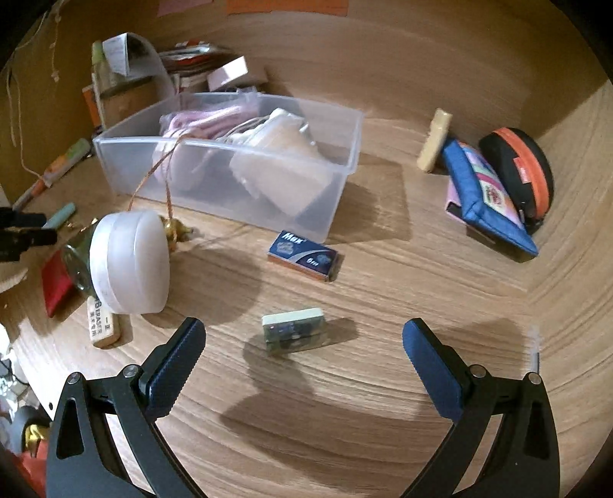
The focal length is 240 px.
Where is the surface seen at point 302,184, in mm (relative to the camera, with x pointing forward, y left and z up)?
(151, 0, 46)

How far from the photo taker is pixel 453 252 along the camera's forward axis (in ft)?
0.67

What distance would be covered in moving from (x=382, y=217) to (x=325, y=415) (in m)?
0.18

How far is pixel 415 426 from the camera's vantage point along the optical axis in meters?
0.10

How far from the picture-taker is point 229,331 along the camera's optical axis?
136 millimetres

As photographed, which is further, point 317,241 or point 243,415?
point 317,241

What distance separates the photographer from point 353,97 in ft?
1.01

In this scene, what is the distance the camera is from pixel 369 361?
13.2cm

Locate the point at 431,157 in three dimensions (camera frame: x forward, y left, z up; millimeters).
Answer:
(286, -186, 141)

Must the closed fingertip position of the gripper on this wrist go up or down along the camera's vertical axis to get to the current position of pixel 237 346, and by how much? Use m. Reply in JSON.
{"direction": "down", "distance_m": 0.019}

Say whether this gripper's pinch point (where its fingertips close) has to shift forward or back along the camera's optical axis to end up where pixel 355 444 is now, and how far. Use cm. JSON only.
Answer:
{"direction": "back", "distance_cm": 3.2}

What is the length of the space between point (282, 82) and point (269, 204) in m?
0.29

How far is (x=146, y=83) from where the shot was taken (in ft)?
0.72

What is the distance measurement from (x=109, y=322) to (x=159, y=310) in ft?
0.14

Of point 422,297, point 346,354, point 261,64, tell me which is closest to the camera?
point 346,354

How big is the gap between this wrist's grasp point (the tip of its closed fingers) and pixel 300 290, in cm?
3.4

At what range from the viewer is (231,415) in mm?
103

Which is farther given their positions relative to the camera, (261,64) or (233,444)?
(261,64)

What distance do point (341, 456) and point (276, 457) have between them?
0.04 metres

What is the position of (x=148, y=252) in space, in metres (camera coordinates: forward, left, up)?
(0.107, 0.083, 0.001)

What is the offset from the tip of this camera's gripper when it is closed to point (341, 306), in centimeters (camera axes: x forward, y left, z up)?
(2.7, -2.5, 0.1)

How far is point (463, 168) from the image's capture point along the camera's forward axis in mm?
219

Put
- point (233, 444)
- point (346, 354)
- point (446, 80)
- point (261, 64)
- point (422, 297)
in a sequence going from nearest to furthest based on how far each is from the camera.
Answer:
point (233, 444)
point (346, 354)
point (422, 297)
point (446, 80)
point (261, 64)

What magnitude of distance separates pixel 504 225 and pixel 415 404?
0.20 metres

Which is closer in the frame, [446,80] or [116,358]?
[116,358]

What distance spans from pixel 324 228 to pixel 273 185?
0.167ft

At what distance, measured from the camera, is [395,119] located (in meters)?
0.31
